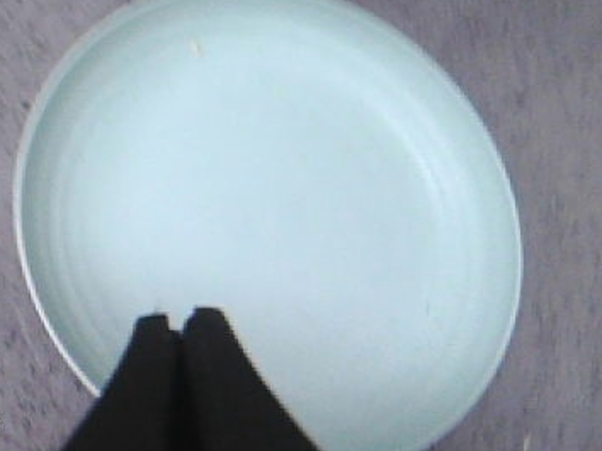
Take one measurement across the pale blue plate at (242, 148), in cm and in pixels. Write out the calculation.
True size ≈ 20.0 cm
Edge pixels: (24, 132), (517, 292)
Apparent size = √((517 - 24)² + (292 - 132)²) = 518 px
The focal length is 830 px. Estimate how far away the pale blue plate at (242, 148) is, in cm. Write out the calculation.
Distance = focal length · true size / apparent size = 830 · 20.0 / 518 = 32.0 cm
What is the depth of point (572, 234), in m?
0.38
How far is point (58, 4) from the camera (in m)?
0.36
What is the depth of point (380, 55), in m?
0.36
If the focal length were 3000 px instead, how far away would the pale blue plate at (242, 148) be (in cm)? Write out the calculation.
Distance = focal length · true size / apparent size = 3000 · 20.0 / 518 = 115.8 cm
